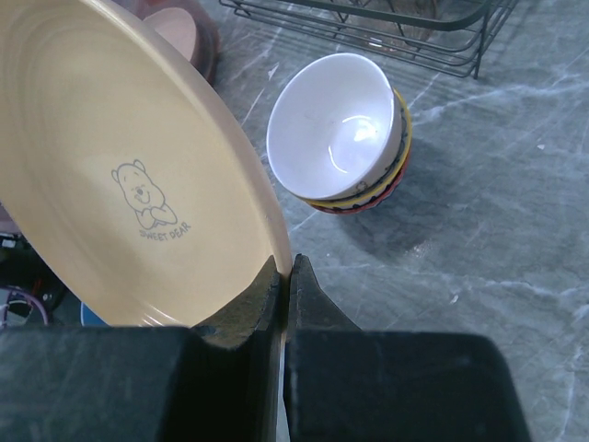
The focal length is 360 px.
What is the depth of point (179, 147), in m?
0.15
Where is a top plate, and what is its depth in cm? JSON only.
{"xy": [135, 184], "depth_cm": 17.7}
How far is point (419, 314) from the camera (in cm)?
32.4
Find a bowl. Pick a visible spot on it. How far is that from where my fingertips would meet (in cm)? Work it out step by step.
Where the fingertips would meet: at (288, 264), depth: about 14.9 cm
Bowl: at (334, 126), depth: about 33.3 cm
Forward = object depth - fingertip depth = 33.3 - 14.9 = 18.4 cm
Right of the fingertips: about 3.6 cm
Down from the fingertips: about -10.3 cm
Total distance = sqrt(forward^2 + right^2 + down^2) = sqrt(18.4^2 + 3.6^2 + (-10.3)^2) = 21.4 cm
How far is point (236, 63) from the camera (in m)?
0.53
